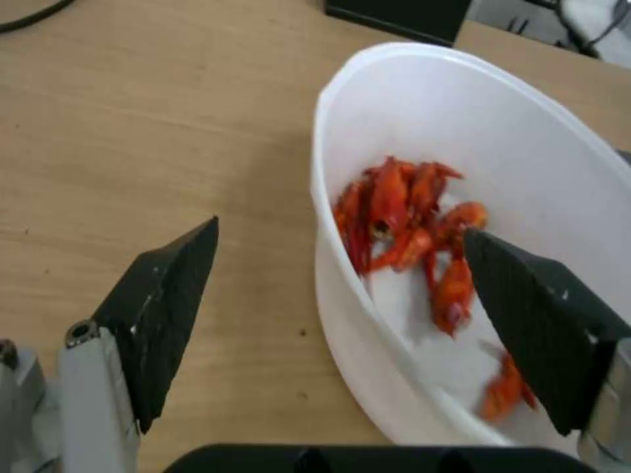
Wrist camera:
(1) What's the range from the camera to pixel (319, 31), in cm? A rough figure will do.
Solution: Approximately 41 cm.
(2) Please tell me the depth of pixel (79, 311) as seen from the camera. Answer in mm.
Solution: Approximately 187 mm.
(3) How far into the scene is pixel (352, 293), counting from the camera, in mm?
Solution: Approximately 127 mm.
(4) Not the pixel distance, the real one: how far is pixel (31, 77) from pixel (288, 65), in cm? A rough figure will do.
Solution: Approximately 23 cm.
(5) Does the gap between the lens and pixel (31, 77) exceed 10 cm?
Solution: Yes.
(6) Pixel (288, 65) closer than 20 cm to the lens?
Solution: No.
